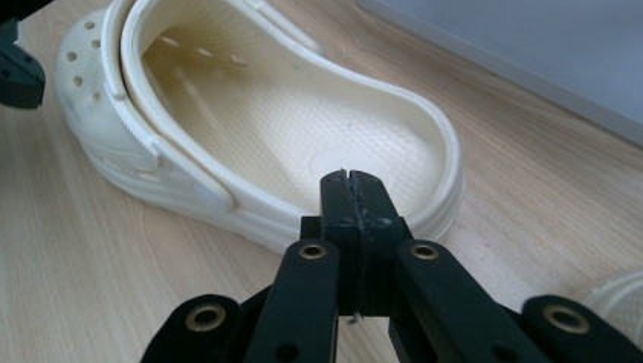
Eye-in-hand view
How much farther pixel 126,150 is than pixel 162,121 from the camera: 3.8 centimeters.
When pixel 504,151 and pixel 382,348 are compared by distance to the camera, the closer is pixel 382,348.
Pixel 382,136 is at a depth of 15.9 centimeters.
